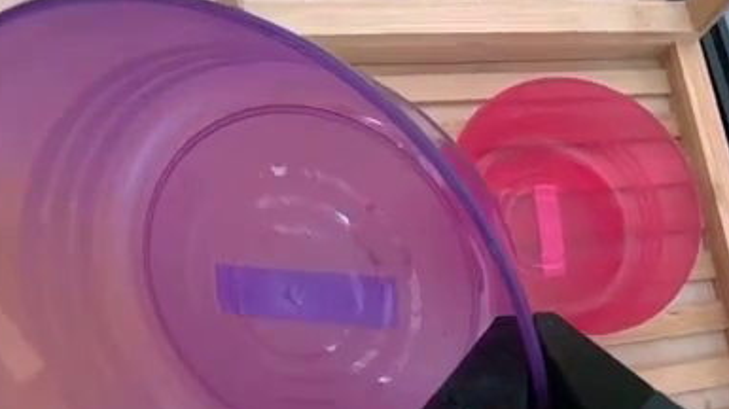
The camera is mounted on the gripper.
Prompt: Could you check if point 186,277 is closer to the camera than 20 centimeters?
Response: Yes

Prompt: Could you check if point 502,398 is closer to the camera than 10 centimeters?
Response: Yes

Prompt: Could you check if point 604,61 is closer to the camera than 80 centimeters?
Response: Yes

